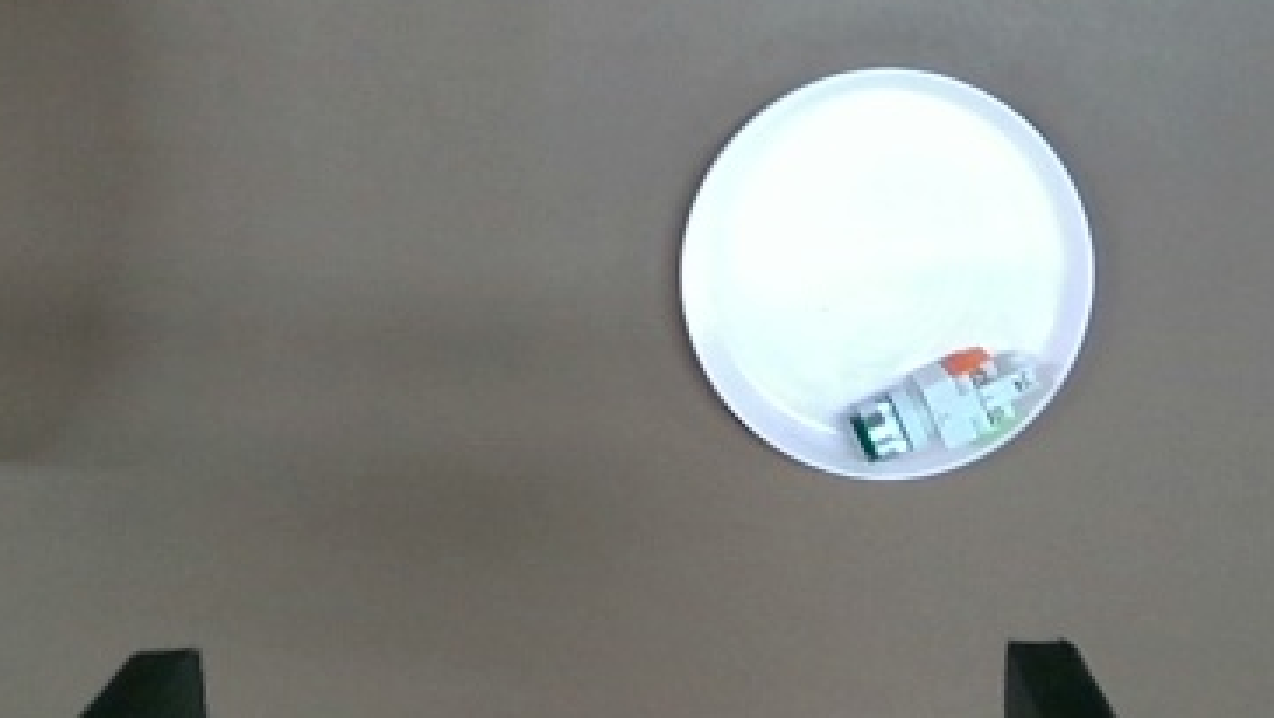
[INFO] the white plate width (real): 19 cm
